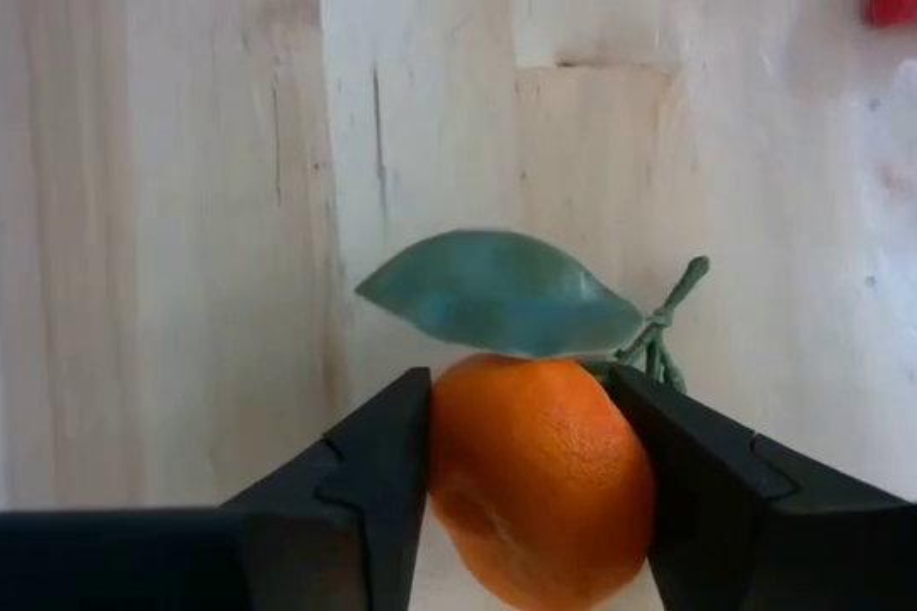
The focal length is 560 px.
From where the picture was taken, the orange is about 0.080 metres away.
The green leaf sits 0.100 metres from the camera.
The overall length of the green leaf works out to 0.051 metres.
